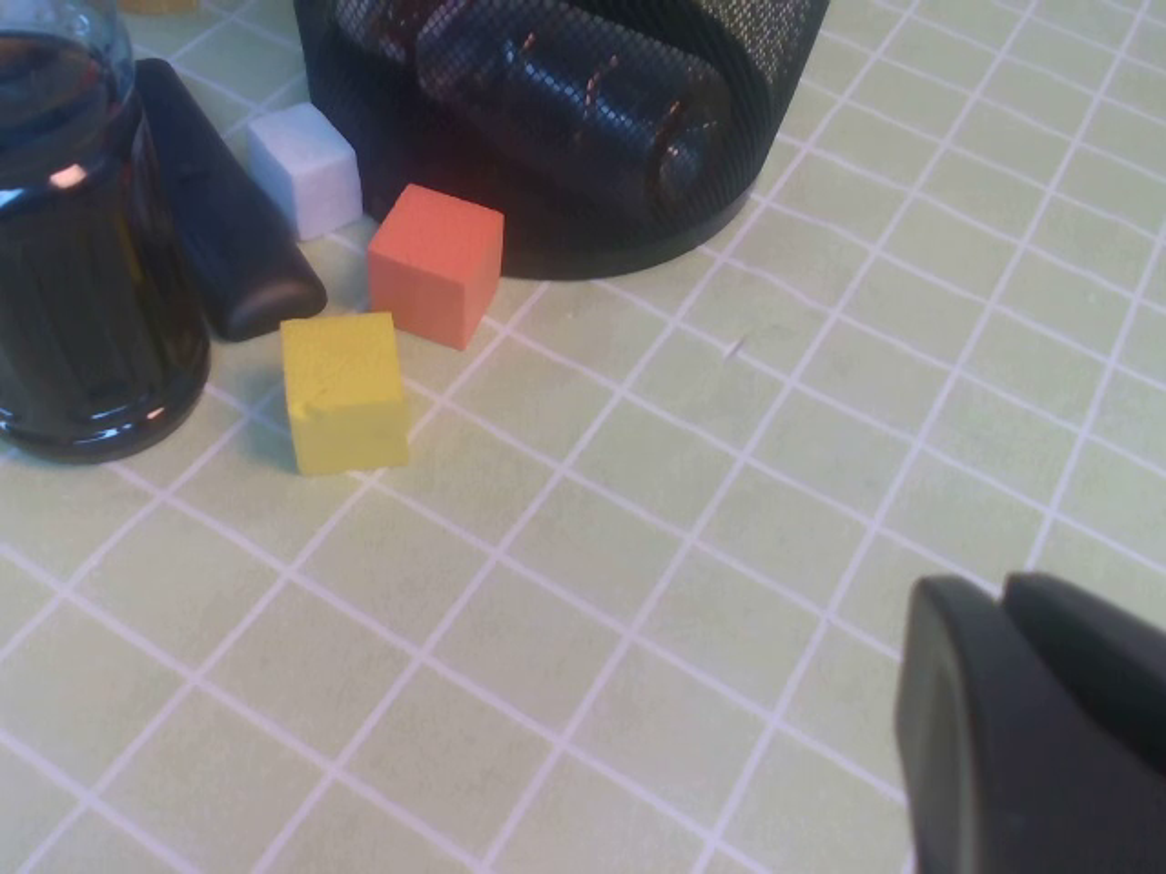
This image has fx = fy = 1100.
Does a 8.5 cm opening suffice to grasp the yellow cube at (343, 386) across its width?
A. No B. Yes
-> B. Yes
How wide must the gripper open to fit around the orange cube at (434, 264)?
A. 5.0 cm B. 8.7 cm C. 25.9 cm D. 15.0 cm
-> A. 5.0 cm
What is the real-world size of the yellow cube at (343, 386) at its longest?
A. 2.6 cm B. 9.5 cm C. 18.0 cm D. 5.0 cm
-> D. 5.0 cm
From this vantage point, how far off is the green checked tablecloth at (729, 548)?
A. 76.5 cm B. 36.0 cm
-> B. 36.0 cm
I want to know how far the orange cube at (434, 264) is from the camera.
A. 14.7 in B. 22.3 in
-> A. 14.7 in
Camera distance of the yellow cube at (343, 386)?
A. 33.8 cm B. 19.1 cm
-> A. 33.8 cm
